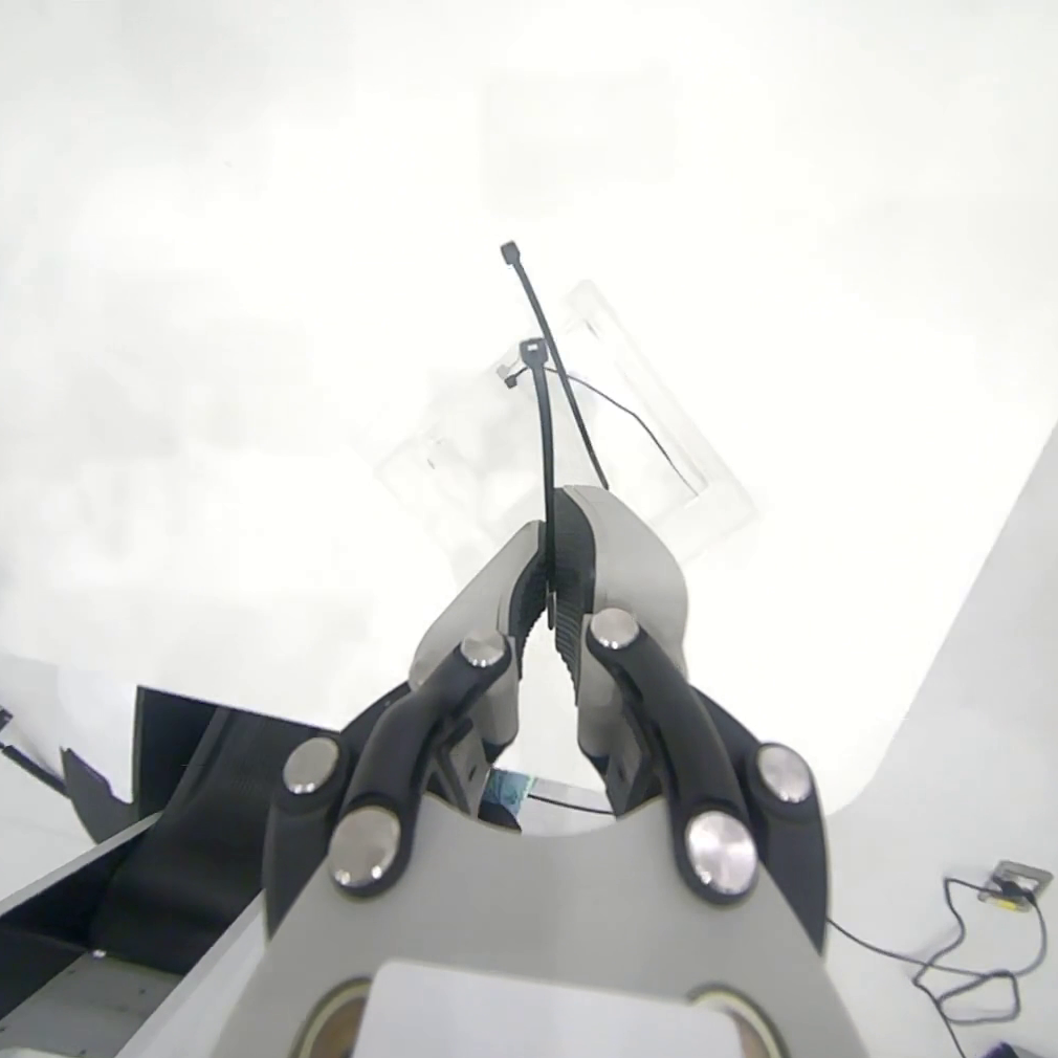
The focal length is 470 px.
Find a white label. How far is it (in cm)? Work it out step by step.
Location: (444, 1035)
Opposite edges: (359, 1033), (736, 1033)
Span in pixels = 736 - 359 = 377 px
Actual span: about 3.7 cm
Distance = focal length * actual span / span in pixels = 470 * 3.7 / 377 = 4.6 cm
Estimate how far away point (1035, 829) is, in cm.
100.8
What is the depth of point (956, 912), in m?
1.07
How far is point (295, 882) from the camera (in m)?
0.06
